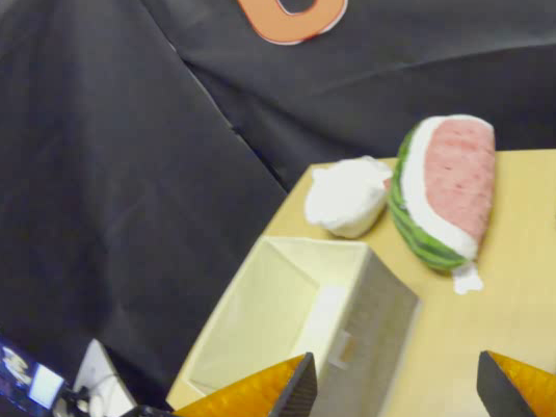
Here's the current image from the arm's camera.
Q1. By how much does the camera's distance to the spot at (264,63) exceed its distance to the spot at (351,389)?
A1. 528 mm

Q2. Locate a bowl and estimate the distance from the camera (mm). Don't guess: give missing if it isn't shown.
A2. missing

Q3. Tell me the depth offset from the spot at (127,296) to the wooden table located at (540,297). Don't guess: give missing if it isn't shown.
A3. -707 mm

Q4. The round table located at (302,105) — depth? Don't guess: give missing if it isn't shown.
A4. missing

